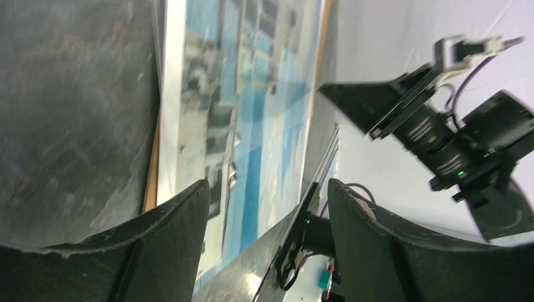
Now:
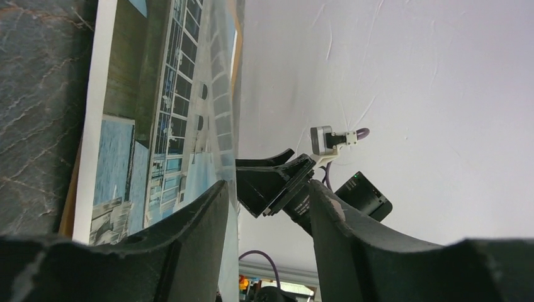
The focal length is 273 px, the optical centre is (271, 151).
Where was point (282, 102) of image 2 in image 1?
[385, 23]
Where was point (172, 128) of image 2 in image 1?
[262, 2]
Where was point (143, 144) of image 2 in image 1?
[232, 1]
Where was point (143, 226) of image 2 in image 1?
[237, 90]
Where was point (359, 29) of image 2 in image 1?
out of view
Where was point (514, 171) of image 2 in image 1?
out of view
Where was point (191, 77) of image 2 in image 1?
out of view
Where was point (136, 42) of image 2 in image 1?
out of view
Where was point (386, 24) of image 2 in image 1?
out of view
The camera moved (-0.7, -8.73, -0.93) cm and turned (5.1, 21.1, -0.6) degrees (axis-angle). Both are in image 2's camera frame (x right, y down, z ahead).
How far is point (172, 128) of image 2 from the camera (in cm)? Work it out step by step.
In image 1: (262, 2)
Lens distortion: small
Corrected for the turn = (262, 2) rotated by (-5.1, -21.1, 0.6) degrees = (160, 21)
Disparity in y = 21 - 128 = -107 px
Pixels from centre = 21 - 151 = -130 px
Depth = (focal length × move down - pixels from centre × move ahead) / disparity = (273 × (-8.73) - (-130) × (-0.93)) / (-107) = (-2383.29 - 120.9) / (-107) = -2504.19 / (-107) = 23.4 cm
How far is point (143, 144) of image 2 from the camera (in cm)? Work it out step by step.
In image 1: (232, 1)
Lens distortion: small
Corrected for the turn = (232, 1) rotated by (-5.1, -21.1, 0.6) degrees = (125, 14)
Disparity in y = 14 - 144 = -130 px
Pixels from centre = 14 - 151 = -137 px
Depth = (focal length × move down - pixels from centre × move ahead) / disparity = (273 × (-8.73) - (-137) × (-0.93)) / (-130) = (-2383.29 - 127.41) / (-130) = -2510.7 / (-130) = 19.3 cm
